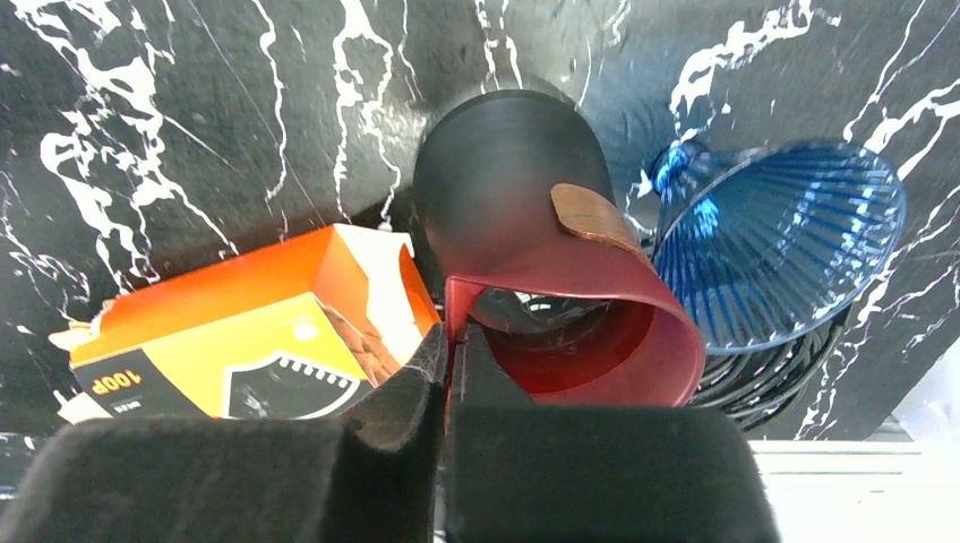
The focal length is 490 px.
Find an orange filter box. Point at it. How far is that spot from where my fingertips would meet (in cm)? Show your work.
Where the fingertips would meet: at (454, 334), depth ≈ 14.9 cm
Orange filter box: at (268, 336), depth ≈ 22.0 cm
Ahead = object depth − fingertip depth = 22.0 − 14.9 = 7.1 cm
Right of the fingertips ≈ -8.7 cm
Down from the fingertips ≈ 0.9 cm
Straight-line distance = √(ahead² + right² + down²) = √(7.1² + (-8.7)² + 0.9²) = 11.3 cm
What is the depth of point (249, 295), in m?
0.221
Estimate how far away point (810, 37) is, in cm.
21.2
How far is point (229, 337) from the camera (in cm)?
21.9
